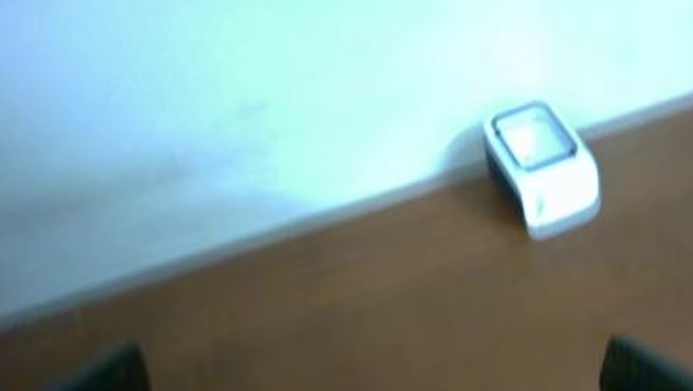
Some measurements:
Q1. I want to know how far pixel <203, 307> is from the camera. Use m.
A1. About 0.558 meters.

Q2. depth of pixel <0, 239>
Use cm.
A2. About 58.4 centimeters.

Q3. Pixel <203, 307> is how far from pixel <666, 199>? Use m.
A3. About 0.540 meters.

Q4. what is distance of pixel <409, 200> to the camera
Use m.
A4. About 0.596 meters.

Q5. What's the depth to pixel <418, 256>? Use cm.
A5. About 52.1 centimeters.

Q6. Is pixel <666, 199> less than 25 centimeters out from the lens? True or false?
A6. False.

